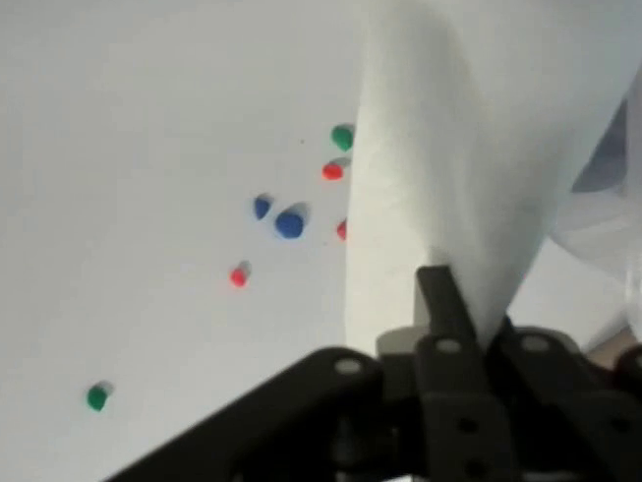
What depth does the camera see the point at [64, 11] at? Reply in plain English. It's roughly 0.215 m from the lens.
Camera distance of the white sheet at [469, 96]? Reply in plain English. 0.152 m or so.
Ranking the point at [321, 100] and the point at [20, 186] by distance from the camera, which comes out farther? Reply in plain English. It's the point at [321, 100].
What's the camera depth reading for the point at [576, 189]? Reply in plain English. Around 0.255 m.
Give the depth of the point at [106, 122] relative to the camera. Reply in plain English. I'd estimate 0.228 m.
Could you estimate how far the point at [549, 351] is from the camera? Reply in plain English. About 0.127 m from the camera.
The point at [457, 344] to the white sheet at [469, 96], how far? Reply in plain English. Roughly 0.055 m in a straight line.
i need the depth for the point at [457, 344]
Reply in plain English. I'd say 0.128 m.
